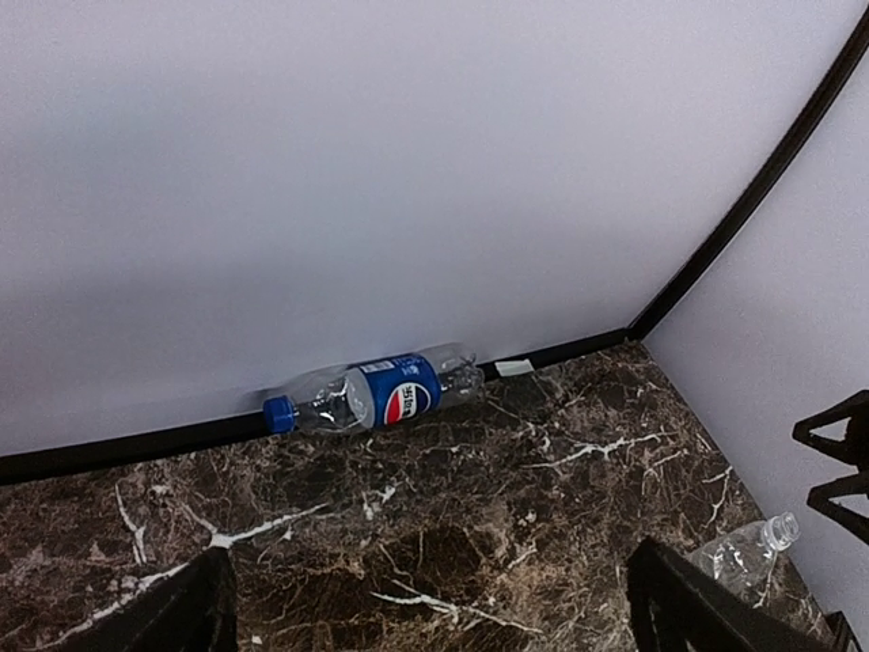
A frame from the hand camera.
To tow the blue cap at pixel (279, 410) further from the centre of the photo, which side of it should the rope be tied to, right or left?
Left

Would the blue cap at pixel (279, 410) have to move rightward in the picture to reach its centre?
Yes

